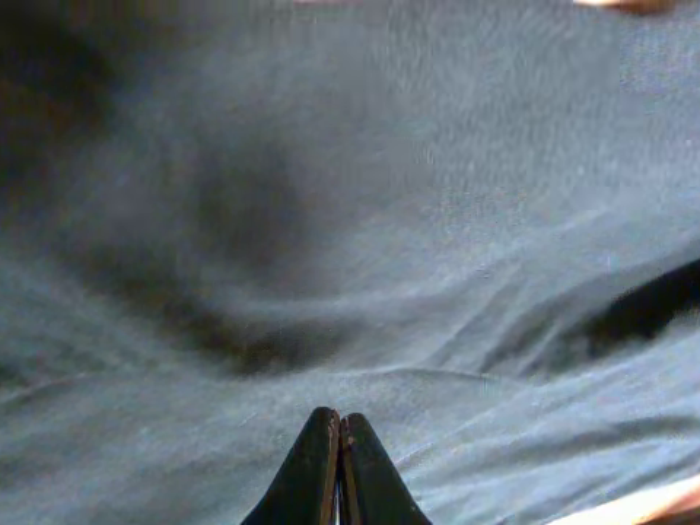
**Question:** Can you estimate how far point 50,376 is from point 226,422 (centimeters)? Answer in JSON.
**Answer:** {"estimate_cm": 6}

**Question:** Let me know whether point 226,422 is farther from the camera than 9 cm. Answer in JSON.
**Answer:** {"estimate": true}

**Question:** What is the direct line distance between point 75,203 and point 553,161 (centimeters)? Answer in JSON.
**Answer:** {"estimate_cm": 13}

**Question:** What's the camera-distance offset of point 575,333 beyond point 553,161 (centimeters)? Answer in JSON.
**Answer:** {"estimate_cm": 6}

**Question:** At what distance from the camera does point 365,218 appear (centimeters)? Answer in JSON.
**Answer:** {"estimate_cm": 13}

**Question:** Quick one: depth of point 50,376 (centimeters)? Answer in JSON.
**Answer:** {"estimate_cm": 13}

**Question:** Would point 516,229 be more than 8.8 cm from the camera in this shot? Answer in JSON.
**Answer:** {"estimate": true}

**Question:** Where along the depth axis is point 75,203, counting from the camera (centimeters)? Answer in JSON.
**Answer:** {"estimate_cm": 11}

